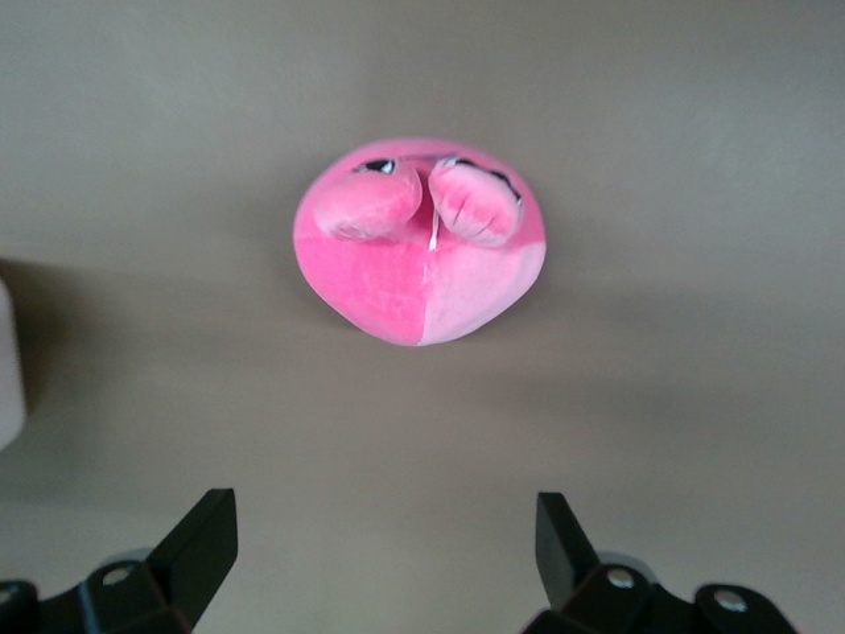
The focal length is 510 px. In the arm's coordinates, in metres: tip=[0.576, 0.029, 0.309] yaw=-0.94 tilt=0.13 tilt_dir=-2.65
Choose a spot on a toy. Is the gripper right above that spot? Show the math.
Toy: pixel (420, 231)
Spot straight below the gripper: (412, 336)
Error right in the picture ≈ 0.008 m
Error up in the picture ≈ 0.074 m
Picture right, in the arm's axes = (cos(yaw), sin(yaw)) = (cos(-0.94), sin(-0.94)) = (0.590, -0.808)
Picture up, in the arm's axes = (-sin(yaw), cos(yaw)) = (0.808, 0.590)
Move = error right × picture right + error up × picture up = 0.008 × (0.590, -0.808) + 0.074 × (0.808, 0.590) = (0.065, 0.037) m
Target = tip + move = (0.576, 0.029) + (0.065, 0.037) = (0.641, 0.066) m
Length of the move = √(0.065² + 0.037²) = 0.075 m
Lined up (within 0.02 m)? 0.075 ≥ 0.02, so no
